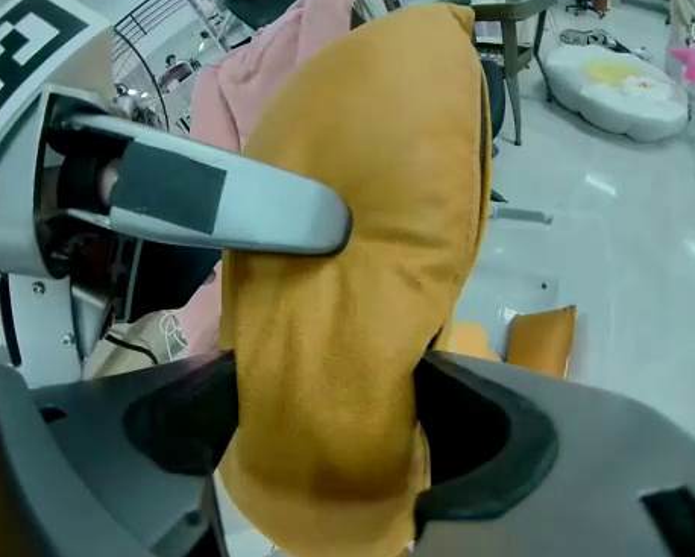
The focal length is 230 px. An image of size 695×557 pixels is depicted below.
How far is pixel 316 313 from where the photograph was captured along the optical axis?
77 millimetres

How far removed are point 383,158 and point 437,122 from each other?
2.9 cm

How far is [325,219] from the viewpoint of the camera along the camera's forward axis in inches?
2.70

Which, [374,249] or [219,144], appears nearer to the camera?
[374,249]

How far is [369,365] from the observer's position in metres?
0.07

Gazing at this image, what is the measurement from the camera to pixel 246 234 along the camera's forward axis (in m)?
0.06

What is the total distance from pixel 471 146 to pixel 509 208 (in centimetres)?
57.9

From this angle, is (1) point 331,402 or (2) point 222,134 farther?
(2) point 222,134

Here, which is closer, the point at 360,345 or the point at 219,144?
the point at 360,345

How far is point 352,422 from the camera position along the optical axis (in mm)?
77

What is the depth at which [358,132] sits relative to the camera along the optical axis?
7.6 cm

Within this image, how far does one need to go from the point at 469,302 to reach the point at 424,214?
752 millimetres

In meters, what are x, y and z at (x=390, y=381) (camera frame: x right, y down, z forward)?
(0.015, 0.036, 0.077)

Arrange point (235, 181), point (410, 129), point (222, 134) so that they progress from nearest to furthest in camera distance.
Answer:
point (235, 181) → point (410, 129) → point (222, 134)

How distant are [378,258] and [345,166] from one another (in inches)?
1.44

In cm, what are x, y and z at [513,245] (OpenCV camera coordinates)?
(59.0, -9.9, 71.5)

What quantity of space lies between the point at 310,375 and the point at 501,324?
2.516 ft

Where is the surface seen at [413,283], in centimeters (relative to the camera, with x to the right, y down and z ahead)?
(2.3, 0.2, 7.8)

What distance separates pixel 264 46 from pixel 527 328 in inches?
35.70

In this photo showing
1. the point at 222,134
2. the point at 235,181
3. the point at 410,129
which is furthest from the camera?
the point at 222,134

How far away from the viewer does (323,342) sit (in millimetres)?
76

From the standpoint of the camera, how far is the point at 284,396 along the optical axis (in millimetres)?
76

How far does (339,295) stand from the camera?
77mm
